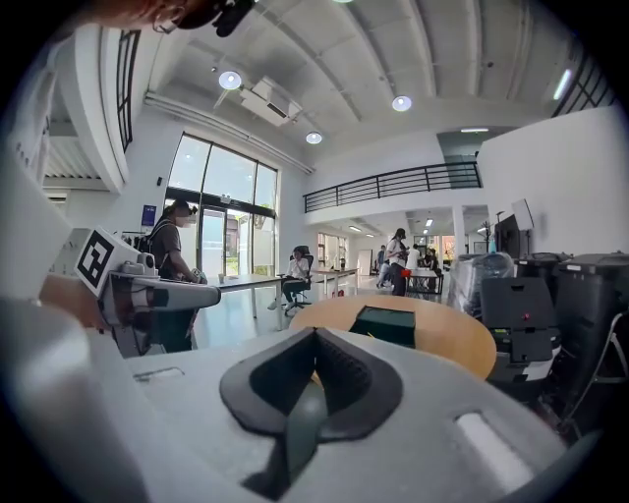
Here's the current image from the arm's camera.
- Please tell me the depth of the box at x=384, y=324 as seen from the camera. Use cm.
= 53
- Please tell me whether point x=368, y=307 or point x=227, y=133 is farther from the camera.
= point x=227, y=133
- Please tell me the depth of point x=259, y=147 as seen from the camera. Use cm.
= 403
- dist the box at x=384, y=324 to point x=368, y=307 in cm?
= 16
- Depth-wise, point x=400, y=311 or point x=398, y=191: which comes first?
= point x=400, y=311
